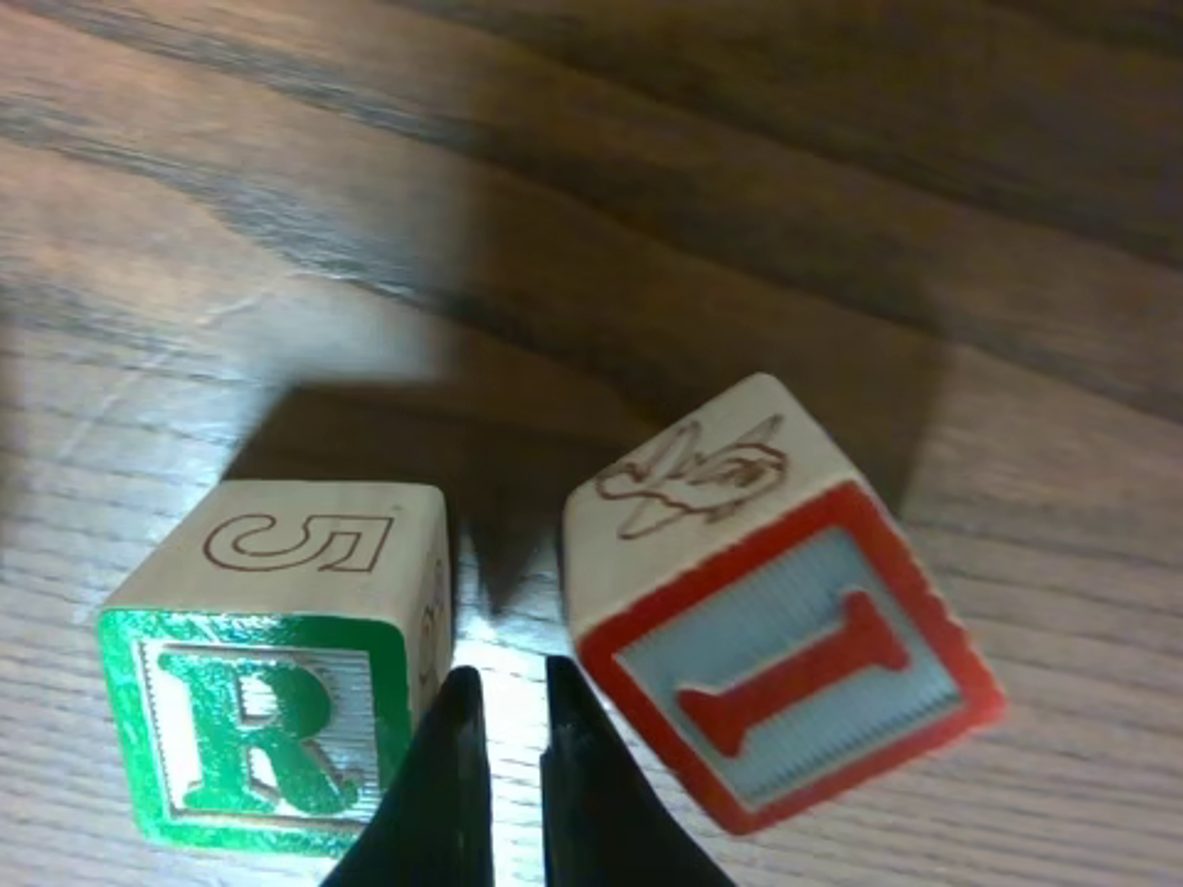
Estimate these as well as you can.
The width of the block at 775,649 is 0.029 m.
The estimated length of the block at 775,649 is 0.040 m.
